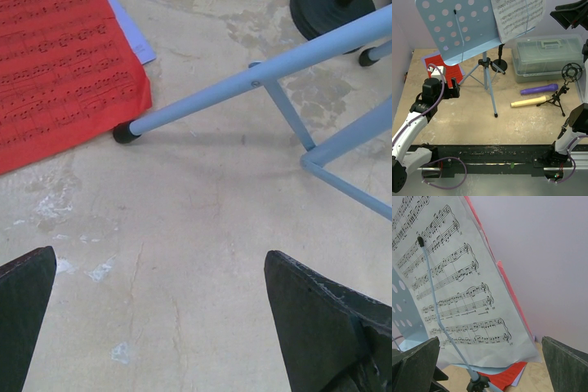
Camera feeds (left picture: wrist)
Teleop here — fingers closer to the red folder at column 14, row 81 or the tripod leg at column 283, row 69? the tripod leg
